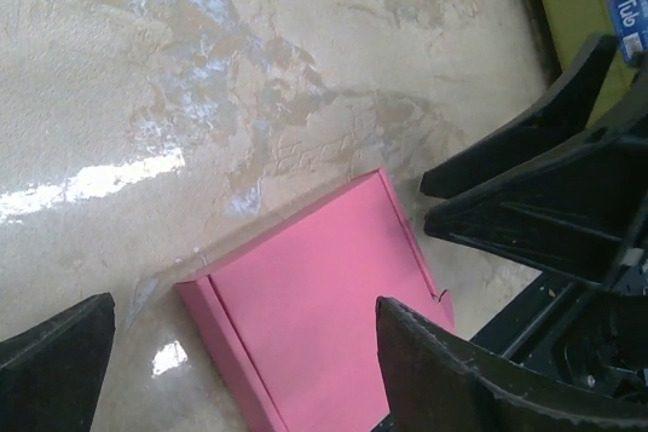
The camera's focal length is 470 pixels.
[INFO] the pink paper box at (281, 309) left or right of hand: right
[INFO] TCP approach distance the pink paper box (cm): 2.9
